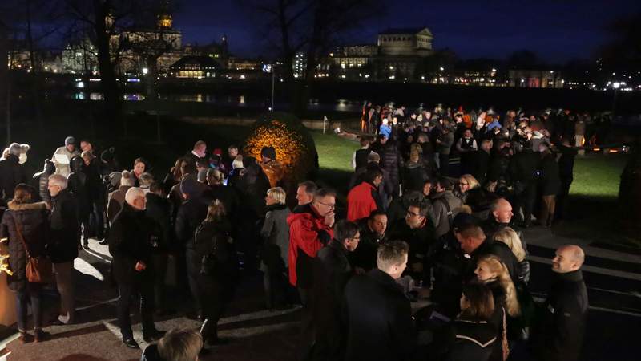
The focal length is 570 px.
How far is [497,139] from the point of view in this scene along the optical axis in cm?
1226

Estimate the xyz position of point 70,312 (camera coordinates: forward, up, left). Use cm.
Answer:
(655, -152, 289)

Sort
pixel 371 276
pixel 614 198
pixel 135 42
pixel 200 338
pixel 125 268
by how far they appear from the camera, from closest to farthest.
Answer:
pixel 200 338
pixel 371 276
pixel 125 268
pixel 614 198
pixel 135 42

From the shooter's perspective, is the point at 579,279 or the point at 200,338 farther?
the point at 579,279

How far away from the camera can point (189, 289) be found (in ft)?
25.4

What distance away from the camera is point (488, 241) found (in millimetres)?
5203

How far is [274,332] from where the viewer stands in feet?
21.1

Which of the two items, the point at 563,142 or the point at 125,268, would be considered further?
the point at 563,142

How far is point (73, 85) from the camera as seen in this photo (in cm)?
3441

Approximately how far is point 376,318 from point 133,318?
155 inches

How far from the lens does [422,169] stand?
9.64 metres

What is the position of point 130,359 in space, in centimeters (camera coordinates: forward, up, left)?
(574, -181, 192)

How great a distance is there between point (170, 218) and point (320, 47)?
29113 millimetres

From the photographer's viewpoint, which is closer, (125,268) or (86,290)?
(125,268)

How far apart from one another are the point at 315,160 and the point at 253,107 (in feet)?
98.0

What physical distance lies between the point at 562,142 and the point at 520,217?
6.55 ft

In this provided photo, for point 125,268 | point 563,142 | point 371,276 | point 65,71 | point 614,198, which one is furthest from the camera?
point 65,71

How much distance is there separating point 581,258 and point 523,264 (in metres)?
0.91

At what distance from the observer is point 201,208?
677cm

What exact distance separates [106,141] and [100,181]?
13.9 meters

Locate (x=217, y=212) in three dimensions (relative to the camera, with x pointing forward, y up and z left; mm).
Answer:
(5715, -326, 1036)

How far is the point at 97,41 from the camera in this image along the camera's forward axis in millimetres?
24141

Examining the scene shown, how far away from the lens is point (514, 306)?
4.26 metres
